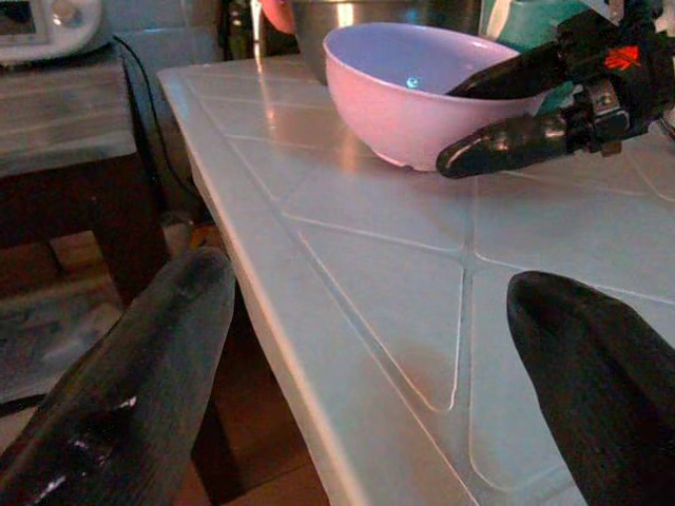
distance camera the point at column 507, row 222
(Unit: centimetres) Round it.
Somewhere near 22 cm.

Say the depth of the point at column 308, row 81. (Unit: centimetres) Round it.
The point at column 308, row 81 sits about 50 cm away.

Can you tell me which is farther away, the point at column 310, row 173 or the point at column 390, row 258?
It would be the point at column 310, row 173.

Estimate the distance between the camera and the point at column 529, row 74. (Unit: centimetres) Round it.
Roughly 22 cm from the viewpoint.

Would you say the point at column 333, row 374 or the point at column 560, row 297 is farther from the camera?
The point at column 333, row 374 is farther.

